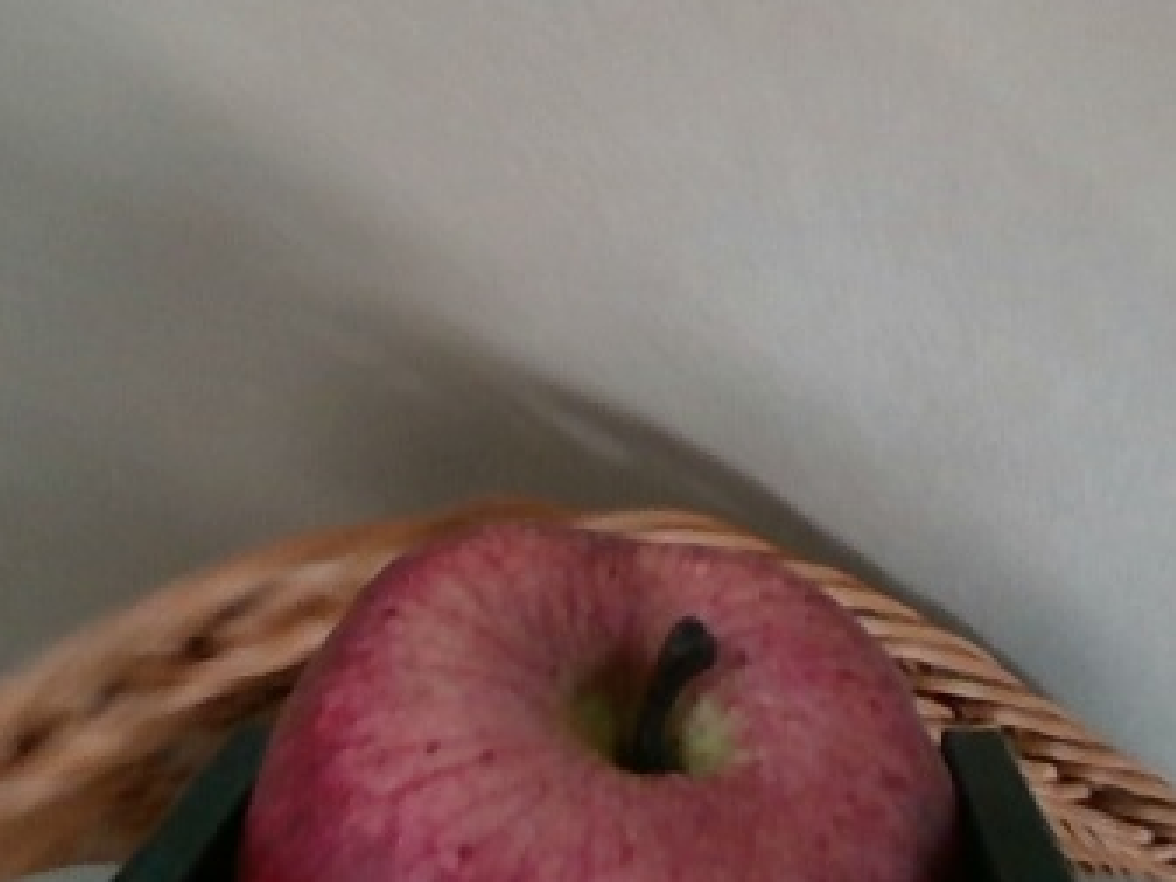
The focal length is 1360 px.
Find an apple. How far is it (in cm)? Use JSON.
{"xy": [603, 827], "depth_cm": 11.9}
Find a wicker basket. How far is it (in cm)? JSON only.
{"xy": [57, 764], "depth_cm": 19.3}
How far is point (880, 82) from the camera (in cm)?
27.4
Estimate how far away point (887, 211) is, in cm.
28.0
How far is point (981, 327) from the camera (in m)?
0.29
